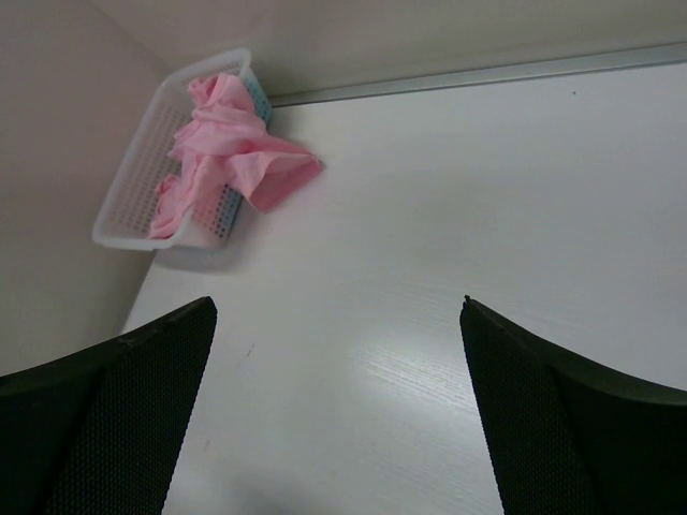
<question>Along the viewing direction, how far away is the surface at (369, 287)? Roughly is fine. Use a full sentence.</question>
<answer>The distance between the lens and the surface at (369, 287) is 50cm.</answer>
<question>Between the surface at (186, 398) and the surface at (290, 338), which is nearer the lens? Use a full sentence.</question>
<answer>Weighing the surface at (290, 338) against the surface at (186, 398) for camera distance, the nearer is the surface at (186, 398).</answer>
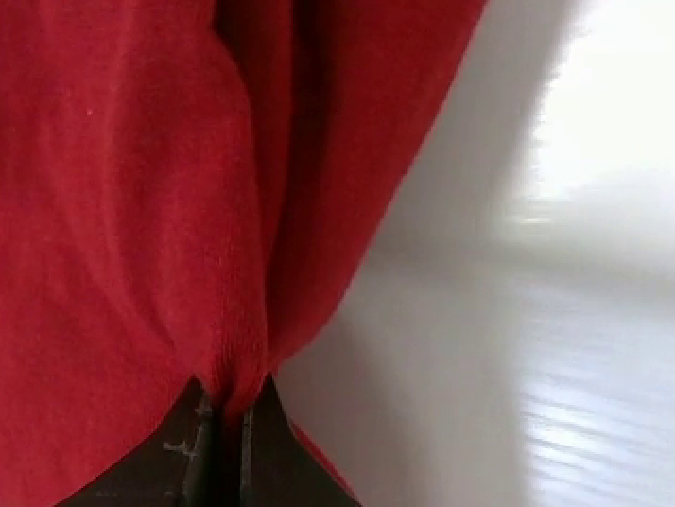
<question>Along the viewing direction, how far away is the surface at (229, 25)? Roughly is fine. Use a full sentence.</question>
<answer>The distance between the lens and the surface at (229, 25) is 14cm.</answer>
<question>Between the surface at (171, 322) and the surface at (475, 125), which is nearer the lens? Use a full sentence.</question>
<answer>Weighing the surface at (475, 125) against the surface at (171, 322) for camera distance, the nearer is the surface at (171, 322).</answer>
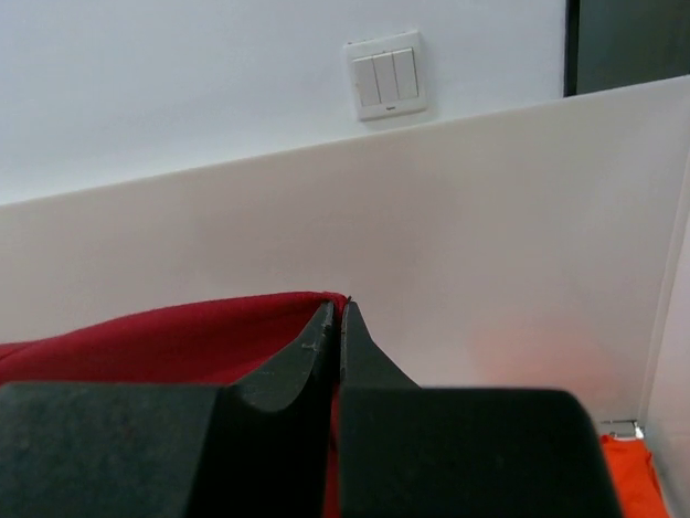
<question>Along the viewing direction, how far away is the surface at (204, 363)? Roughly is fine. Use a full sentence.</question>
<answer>The distance between the lens and the surface at (204, 363) is 15cm.</answer>
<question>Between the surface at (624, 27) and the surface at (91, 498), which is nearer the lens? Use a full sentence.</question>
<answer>Weighing the surface at (91, 498) against the surface at (624, 27) for camera distance, the nearer is the surface at (91, 498).</answer>
